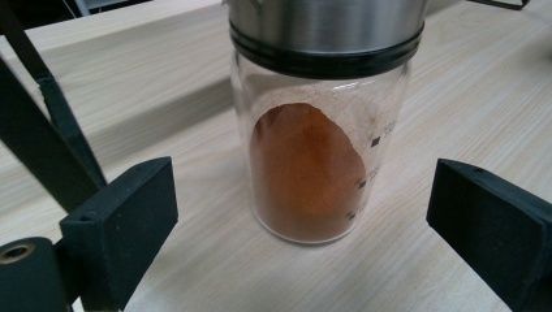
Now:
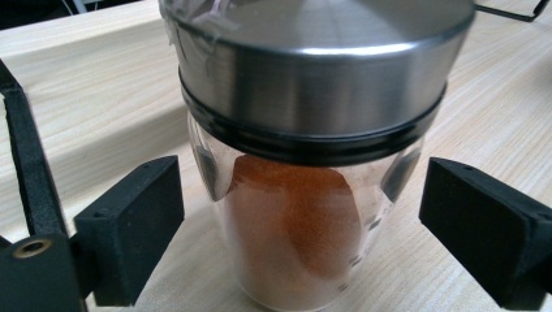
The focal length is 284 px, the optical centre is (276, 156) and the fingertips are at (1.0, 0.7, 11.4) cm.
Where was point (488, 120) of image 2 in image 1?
[478, 94]
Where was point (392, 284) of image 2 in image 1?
[393, 222]
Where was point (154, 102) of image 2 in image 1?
[174, 86]
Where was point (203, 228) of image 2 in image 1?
[231, 183]
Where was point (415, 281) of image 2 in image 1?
[412, 220]
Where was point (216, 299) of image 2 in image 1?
[243, 237]
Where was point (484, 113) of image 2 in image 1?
[474, 89]
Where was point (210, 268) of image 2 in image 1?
[236, 214]
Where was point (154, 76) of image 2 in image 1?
[172, 64]
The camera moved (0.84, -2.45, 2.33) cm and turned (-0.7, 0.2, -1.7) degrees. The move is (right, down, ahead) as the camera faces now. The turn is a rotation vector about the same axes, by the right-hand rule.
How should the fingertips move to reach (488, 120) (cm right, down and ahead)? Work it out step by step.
Match in image 1: (478, 94)
Lens distortion: small
With the camera's turn undone = (478, 94) rotated by (0.7, -0.2, 1.7) degrees = (479, 97)
Shift in y = 97 - 120 = -23 px
Pixels from centre = 97 - 156 = -59 px
Depth = (focal length * move down - pixels from centre * move ahead) / shift = (284 * (-2.45) - (-59) * 2.33) / (-23) = (-695.8 - (-137.47)) / (-23) = -558.33 / (-23) = 24.3 cm
Right of the camera ≈ 18.4 cm
Down from the camera ≈ -3.1 cm
Offset = (right, down, depth) - fingertips = (18.4, -3.1, 24.3) - (1.0, 0.7, 11.4) = (17.4, -3.8, 12.9) cm
Would closing now pinch that exact spot? no
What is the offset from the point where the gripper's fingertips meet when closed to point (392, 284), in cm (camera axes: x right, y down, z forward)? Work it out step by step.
Match in image 1: (393, 222)
Lens distortion: small
With the camera's turn undone = (393, 222) rotated by (0.7, -0.2, 1.7) degrees = (390, 222)
Shift in y = 222 - 284 = -62 px
Pixels from centre = 222 - 156 = 66 px
Depth = (focal length * move down - pixels from centre * move ahead) / shift = (284 * (-2.45) - 66 * 2.33) / (-62) = (-695.8 - 153.78) / (-62) = -849.58 / (-62) = 13.7 cm
Right of the camera = (x - centre x) * depth / focal length = (392 - 276) * 13.7 / 284 = 5.6 cm
Down from the camera = (y - centre y) * depth / focal length = (284 - 156) * 13.7 / 284 = 6.2 cm
Offset = (right, down, depth) - fingertips = (5.6, 6.2, 13.7) - (1.0, 0.7, 11.4) = (4.6, 5.5, 2.3) cm
Would closing now pinch that exact spot? no
